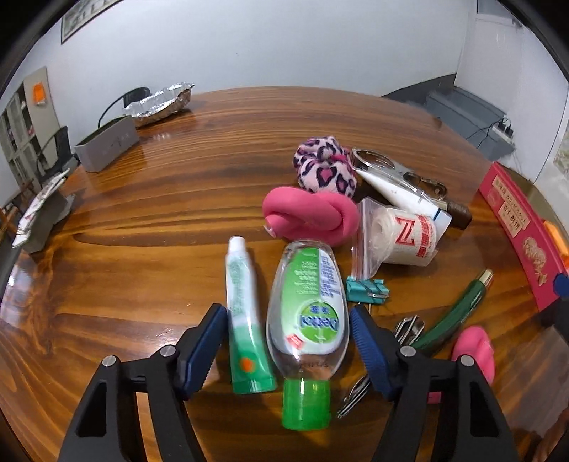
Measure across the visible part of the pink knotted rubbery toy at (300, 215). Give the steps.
Physical span ≈ 6.1 cm
Endpoints: (262, 209), (358, 224)
Span in the image = √((358 − 262)² + (224 − 209)²) = 97 px
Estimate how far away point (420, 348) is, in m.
0.091
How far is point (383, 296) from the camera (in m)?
0.125
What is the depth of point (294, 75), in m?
1.296
